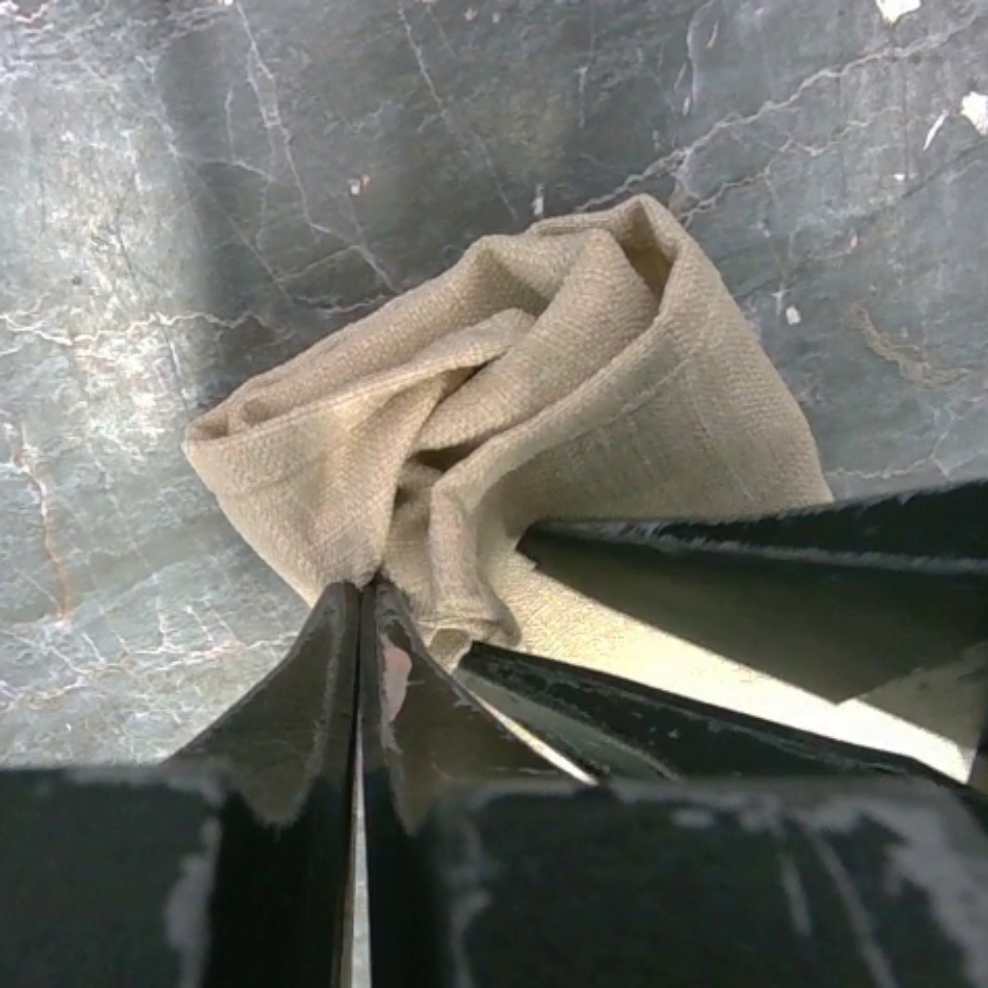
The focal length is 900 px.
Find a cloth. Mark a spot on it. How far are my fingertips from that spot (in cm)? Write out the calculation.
Where the fingertips would meet: pixel (360, 604), depth ≈ 14.9 cm
Cloth: pixel (556, 385), depth ≈ 14.5 cm
Forward = object depth - fingertip depth = 14.5 - 14.9 = -0.4 cm
Right of the fingertips ≈ 3.2 cm
Down from the fingertips ≈ -3.6 cm
Distance = √(forward² + right² + down²) = √((-0.4)² + 3.2² + (-3.6)²) = 4.8 cm
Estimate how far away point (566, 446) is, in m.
0.147
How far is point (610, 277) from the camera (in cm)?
14.1
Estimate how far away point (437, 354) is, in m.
0.146
